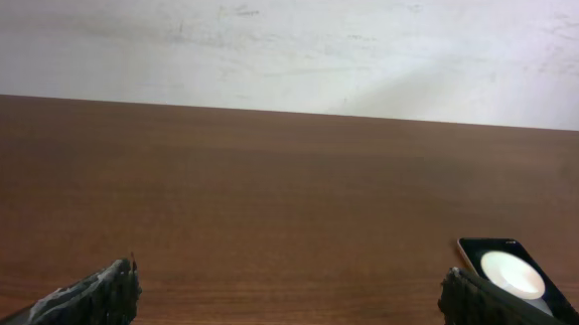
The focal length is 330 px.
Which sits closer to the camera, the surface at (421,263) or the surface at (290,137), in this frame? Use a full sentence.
In this photo, of the surface at (421,263) and the surface at (290,137), the one closer to the camera is the surface at (421,263).
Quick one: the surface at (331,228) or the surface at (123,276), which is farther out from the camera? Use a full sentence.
Between the surface at (123,276) and the surface at (331,228), the more distant from the lens is the surface at (331,228).
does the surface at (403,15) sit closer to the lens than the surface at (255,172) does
nope
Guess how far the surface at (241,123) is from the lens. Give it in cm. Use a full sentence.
The distance between the lens and the surface at (241,123) is 56.4cm.
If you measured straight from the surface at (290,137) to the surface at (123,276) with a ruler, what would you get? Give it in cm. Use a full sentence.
The segment joining the surface at (290,137) and the surface at (123,276) has a length of 45.5cm.
